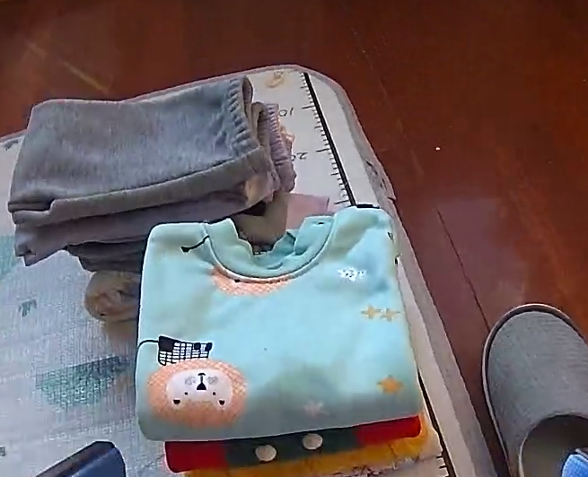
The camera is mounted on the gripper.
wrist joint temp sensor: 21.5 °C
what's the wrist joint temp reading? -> 21.5 °C
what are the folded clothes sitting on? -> They're on a light patterned mat with ruler-style markings along one edge.
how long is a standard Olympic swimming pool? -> 50 metres
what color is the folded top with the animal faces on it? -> light mint green
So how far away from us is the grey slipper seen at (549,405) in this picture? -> The depth is 47.9 centimeters.
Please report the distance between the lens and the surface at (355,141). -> Close to 82.5 centimeters.
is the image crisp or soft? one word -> Soft
